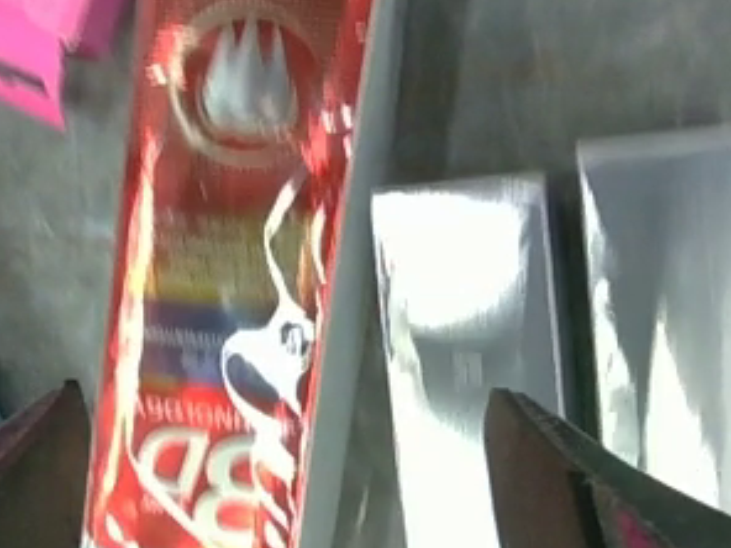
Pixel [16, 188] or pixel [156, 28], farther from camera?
Pixel [16, 188]
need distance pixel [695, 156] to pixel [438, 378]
6.9 centimeters
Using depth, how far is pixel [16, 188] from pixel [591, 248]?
16.4 centimeters
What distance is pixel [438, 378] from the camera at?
20.9 centimeters
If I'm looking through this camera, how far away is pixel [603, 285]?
20.2 centimeters
